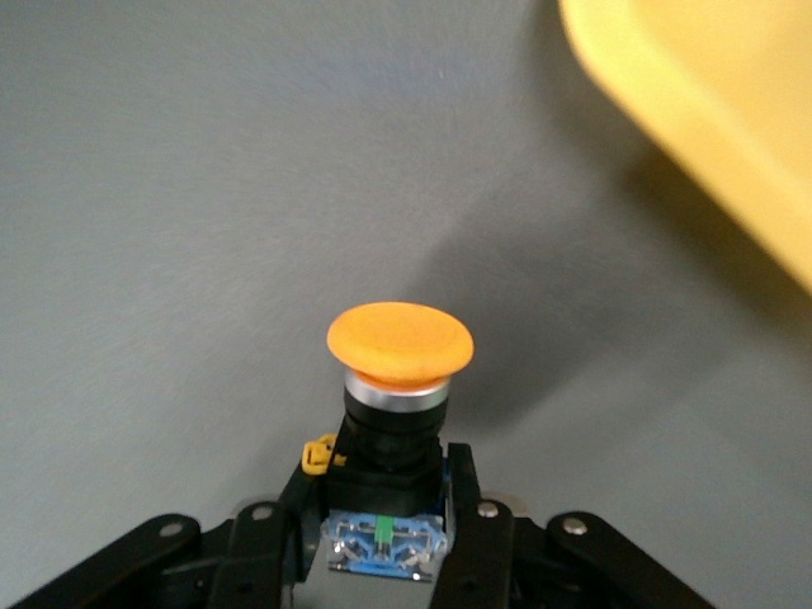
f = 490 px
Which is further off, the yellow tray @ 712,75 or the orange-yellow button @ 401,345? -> the yellow tray
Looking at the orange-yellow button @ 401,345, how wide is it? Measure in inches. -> about 1.4 inches
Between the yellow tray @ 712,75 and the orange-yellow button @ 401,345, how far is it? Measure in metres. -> about 0.133 metres
